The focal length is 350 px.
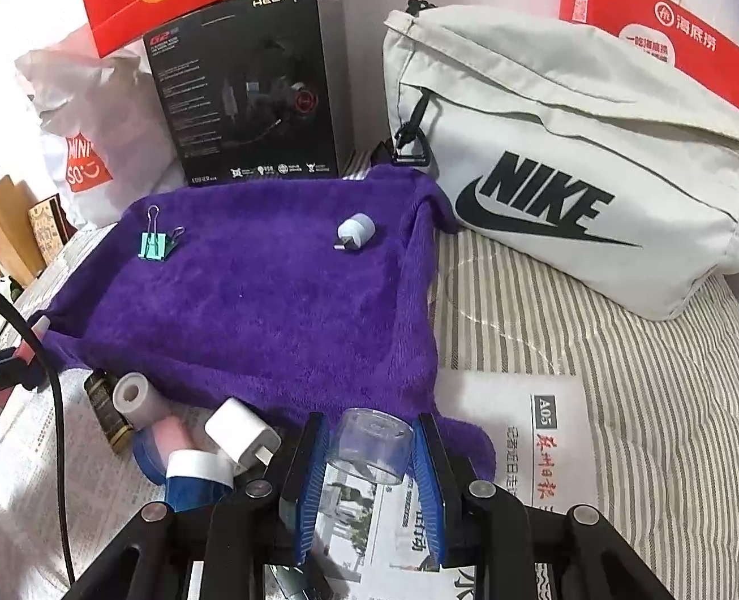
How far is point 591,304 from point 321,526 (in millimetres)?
241

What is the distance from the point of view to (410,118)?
0.789 ft

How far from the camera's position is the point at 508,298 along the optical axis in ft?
0.778

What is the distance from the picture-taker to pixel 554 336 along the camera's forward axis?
0.690 ft

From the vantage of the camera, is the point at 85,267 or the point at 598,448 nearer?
the point at 598,448

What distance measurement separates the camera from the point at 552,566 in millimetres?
53

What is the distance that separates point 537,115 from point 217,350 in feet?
0.903

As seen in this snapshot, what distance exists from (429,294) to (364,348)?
6.7cm

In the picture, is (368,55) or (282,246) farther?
(368,55)

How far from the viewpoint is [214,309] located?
243mm

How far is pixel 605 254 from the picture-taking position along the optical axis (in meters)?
0.204

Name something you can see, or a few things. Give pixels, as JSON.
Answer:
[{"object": "clear plastic cup", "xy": [370, 445]}]

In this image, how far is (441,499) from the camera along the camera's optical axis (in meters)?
0.068

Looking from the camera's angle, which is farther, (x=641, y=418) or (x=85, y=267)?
(x=85, y=267)

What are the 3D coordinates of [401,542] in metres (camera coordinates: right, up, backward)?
(0.015, -0.113, -0.133)

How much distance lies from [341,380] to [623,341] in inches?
7.95

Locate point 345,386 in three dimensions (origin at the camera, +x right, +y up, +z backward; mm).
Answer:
(-14, -48, -190)

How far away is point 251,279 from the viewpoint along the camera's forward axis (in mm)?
262
